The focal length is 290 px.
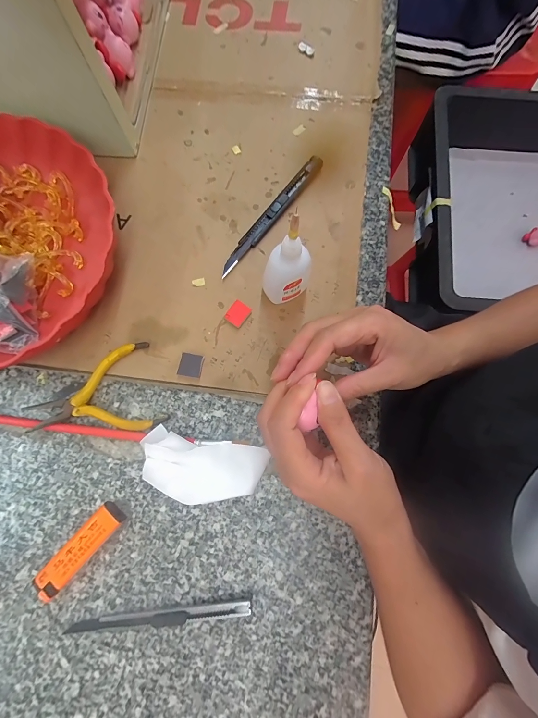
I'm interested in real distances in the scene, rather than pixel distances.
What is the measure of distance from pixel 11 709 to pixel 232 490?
0.785 feet

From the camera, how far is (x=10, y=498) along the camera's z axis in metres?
0.262

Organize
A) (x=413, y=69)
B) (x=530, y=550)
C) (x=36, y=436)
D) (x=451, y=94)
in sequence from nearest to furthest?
(x=530, y=550), (x=36, y=436), (x=451, y=94), (x=413, y=69)

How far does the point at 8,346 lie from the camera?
0.272 m

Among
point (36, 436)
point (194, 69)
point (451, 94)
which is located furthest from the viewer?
point (451, 94)

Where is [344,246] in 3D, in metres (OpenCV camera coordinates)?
(0.077, -0.115, 0.301)

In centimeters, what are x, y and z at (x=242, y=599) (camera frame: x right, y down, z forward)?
(-2.2, 19.6, 24.0)

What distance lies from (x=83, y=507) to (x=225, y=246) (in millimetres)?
276

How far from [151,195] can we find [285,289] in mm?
191

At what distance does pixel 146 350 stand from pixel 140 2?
1.306 ft

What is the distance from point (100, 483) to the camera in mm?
264

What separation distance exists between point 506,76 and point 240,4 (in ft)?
2.189

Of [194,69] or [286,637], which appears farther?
[194,69]

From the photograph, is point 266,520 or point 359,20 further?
point 359,20

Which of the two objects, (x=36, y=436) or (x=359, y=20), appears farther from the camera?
(x=359, y=20)

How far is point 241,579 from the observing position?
24.6 centimetres

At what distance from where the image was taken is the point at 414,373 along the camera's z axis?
0.669 feet

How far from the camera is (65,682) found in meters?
0.234

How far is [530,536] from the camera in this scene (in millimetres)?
164

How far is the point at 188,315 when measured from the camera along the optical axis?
0.937 ft

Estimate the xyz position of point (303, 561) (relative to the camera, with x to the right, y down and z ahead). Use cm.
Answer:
(2.9, 17.1, 24.8)

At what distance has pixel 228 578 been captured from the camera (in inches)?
9.71

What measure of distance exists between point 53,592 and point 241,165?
433 millimetres
